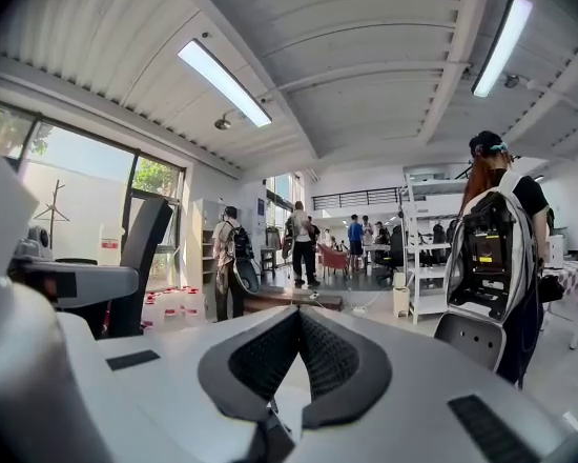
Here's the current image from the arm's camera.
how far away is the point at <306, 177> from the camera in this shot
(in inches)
Somewhere near 217.7 in.
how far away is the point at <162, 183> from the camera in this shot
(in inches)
Somewhere near 92.8 in.
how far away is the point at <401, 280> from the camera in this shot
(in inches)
Somewhere near 78.3 in.
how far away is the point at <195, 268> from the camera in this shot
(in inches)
Somewhere near 87.8 in.
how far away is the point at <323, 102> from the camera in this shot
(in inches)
Somewhere near 66.1 in.
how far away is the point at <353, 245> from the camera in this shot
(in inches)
Somewhere near 158.6 in.
